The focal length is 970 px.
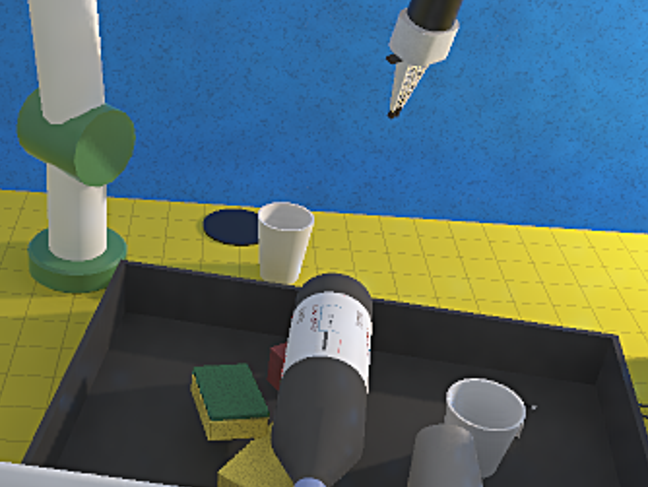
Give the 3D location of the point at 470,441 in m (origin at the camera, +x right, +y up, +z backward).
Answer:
(0.143, -0.194, -0.960)

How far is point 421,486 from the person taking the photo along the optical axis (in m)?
0.914

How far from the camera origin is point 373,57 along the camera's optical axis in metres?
1.535

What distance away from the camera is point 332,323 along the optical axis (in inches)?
39.53

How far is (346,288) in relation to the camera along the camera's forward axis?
1066 mm

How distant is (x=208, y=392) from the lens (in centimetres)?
98.8

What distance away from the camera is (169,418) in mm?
1047

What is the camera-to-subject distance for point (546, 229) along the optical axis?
1.525 meters

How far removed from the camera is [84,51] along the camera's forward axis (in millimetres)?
1081
